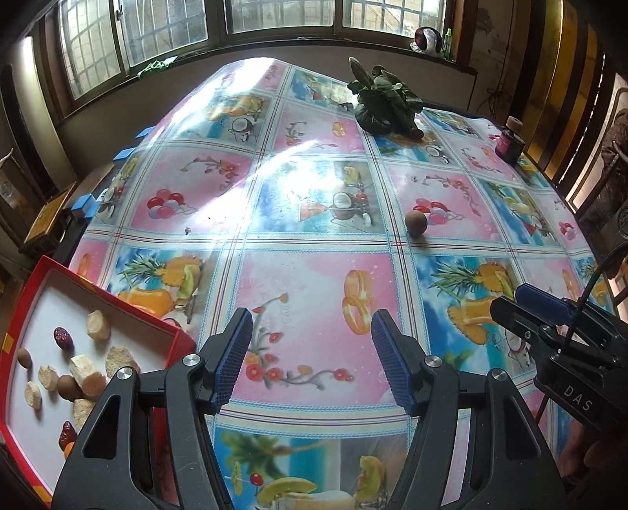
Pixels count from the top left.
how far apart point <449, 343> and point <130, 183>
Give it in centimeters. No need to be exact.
38 centimeters.
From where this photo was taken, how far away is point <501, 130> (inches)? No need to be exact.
17 inches.
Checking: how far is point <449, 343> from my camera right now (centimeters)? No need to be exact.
16 centimeters.
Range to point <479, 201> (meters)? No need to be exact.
0.25 meters.
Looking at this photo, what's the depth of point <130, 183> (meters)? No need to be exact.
0.23 meters.
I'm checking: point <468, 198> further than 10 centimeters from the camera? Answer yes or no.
Yes.
